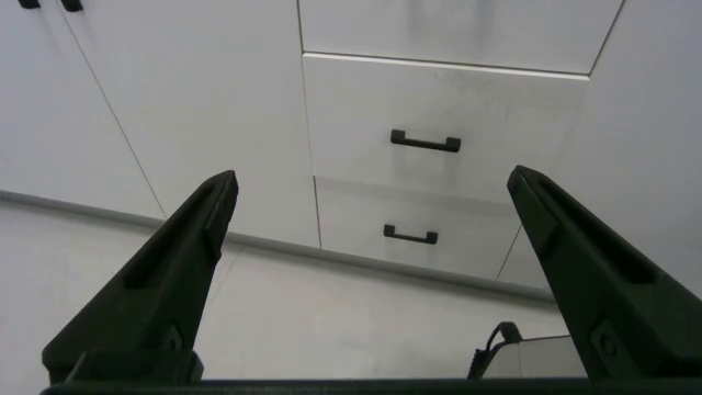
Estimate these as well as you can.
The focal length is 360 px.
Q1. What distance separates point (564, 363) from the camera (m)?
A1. 0.51 m, roughly.

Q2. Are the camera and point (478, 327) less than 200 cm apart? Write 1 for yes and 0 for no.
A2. 1

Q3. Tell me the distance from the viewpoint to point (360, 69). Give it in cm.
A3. Around 49 cm.

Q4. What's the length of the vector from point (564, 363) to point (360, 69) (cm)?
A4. Close to 50 cm.

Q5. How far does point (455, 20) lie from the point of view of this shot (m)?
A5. Depth: 0.43 m.

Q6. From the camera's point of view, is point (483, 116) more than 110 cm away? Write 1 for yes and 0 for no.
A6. 0

